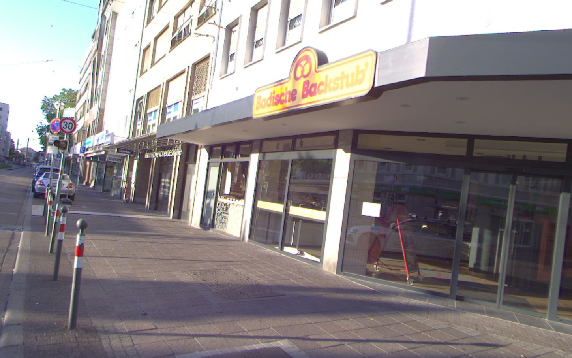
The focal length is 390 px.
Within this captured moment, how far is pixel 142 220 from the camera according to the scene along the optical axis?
1335 centimetres

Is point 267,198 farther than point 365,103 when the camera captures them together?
Yes

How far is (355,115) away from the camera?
21.7ft

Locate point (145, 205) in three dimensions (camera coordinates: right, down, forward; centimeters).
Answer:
(-718, 131, 1948)

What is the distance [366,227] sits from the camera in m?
7.69

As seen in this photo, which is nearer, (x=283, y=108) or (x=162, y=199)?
(x=283, y=108)

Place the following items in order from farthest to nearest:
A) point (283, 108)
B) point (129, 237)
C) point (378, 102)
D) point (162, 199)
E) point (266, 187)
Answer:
point (162, 199)
point (266, 187)
point (129, 237)
point (283, 108)
point (378, 102)

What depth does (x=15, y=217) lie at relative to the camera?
33.6 ft

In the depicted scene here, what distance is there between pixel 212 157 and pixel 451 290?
340 inches

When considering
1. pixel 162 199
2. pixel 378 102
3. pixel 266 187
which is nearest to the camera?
pixel 378 102

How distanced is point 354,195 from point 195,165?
401 inches

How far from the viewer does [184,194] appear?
52.5 ft

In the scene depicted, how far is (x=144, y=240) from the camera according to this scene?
8.77 m

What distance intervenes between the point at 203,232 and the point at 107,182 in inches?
961

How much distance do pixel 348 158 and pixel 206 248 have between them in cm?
359

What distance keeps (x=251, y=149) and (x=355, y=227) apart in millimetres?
4212

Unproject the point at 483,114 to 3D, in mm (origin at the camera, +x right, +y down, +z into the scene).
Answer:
(2708, -852, 5577)

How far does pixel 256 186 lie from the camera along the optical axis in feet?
33.5

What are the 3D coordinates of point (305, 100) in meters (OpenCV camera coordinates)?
(0.28, -1.12, 5.84)

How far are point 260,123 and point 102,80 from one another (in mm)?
33244

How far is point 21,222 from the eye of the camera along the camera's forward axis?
32.4 feet

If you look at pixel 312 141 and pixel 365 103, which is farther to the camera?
pixel 312 141

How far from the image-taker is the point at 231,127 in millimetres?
9411
